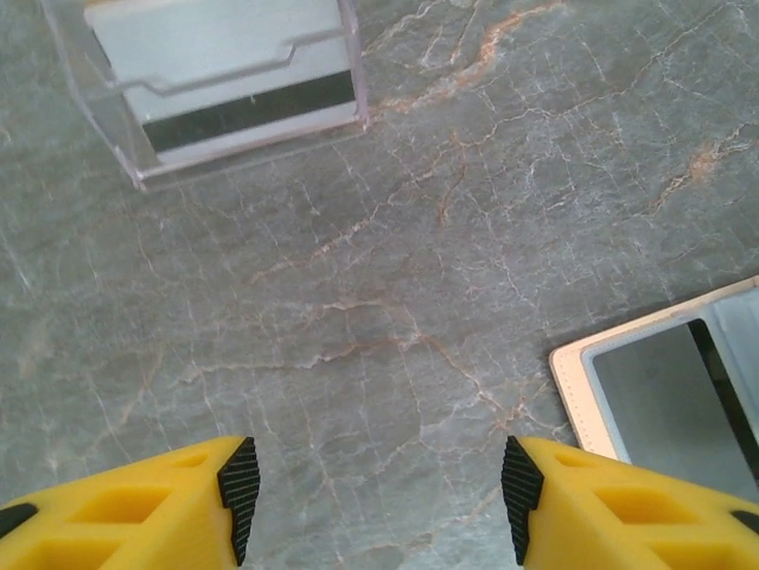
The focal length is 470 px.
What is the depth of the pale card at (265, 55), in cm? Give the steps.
Real span ≈ 8.2 cm
Edge pixels: (127, 84), (345, 40)
Span in the image = √((345 − 127)² + (84 − 40)²) = 222 px
Distance from the camera = focal length × real span ÷ span in the image = 470 × 8.2 ÷ 222 = 17.4 cm
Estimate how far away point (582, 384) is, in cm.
19.1
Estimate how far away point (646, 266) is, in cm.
20.6
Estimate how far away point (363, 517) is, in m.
0.186
